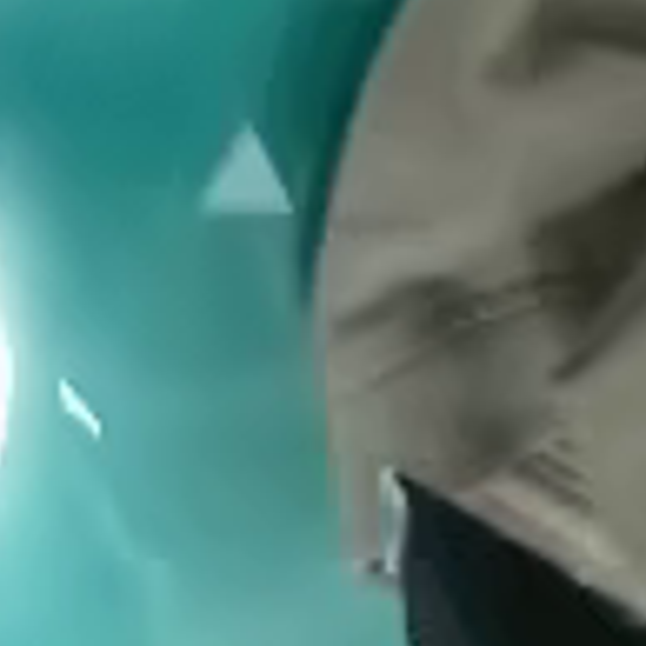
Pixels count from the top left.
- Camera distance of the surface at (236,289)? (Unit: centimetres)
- Approximately 21.9 cm
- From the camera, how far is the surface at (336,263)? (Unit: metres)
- Approximately 0.214 m
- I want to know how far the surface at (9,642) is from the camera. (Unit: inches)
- Approximately 9.2 in
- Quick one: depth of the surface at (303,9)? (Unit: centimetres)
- Approximately 20.6 cm
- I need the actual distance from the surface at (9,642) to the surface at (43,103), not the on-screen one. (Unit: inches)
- Approximately 3.2 in
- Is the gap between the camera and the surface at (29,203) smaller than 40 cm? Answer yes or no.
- Yes
